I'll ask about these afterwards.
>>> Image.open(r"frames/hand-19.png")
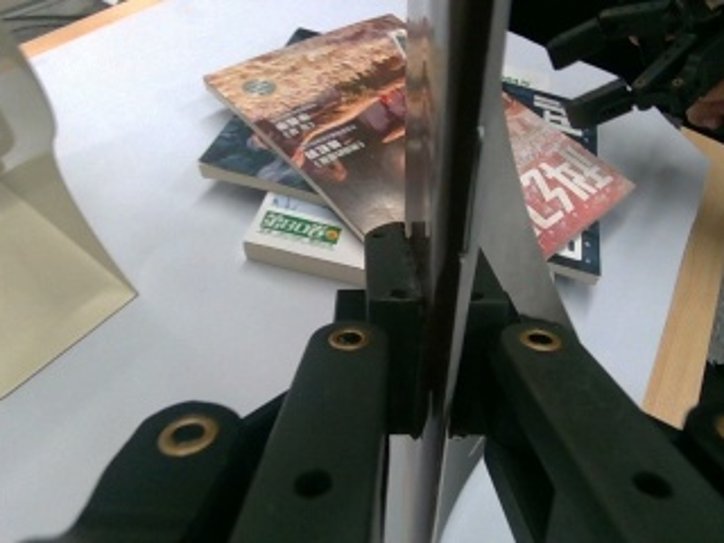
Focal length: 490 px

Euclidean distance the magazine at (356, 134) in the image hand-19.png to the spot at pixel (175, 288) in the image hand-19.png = 15.3 centimetres
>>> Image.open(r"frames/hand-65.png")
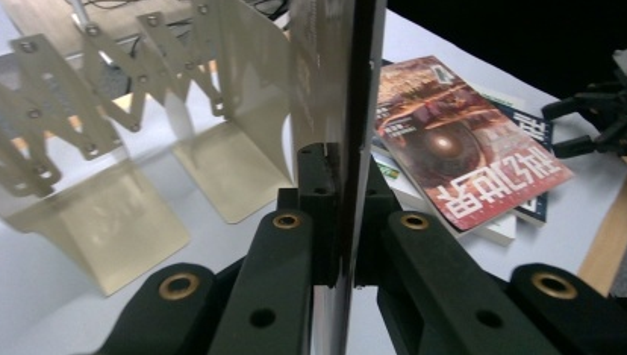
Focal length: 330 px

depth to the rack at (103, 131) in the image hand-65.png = 32.9 centimetres
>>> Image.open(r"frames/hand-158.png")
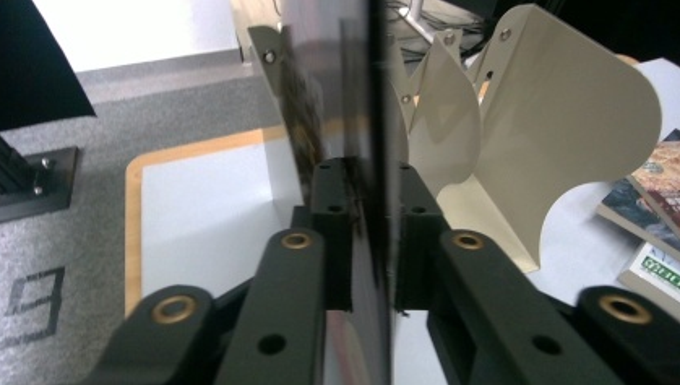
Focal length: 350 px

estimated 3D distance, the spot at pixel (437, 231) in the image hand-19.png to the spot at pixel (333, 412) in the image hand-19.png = 2.9 centimetres
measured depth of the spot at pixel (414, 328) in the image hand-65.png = 6.9 centimetres
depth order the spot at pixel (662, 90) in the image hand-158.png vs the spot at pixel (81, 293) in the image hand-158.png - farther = the spot at pixel (81, 293) in the image hand-158.png
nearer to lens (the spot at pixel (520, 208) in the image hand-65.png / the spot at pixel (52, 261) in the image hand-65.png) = the spot at pixel (52, 261) in the image hand-65.png
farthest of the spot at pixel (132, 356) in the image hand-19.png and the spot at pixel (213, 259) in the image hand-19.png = the spot at pixel (213, 259) in the image hand-19.png
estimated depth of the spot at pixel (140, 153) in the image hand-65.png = 38.2 centimetres
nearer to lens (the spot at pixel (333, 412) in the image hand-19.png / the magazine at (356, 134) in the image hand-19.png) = the spot at pixel (333, 412) in the image hand-19.png
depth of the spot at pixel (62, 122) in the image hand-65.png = 29.4 centimetres
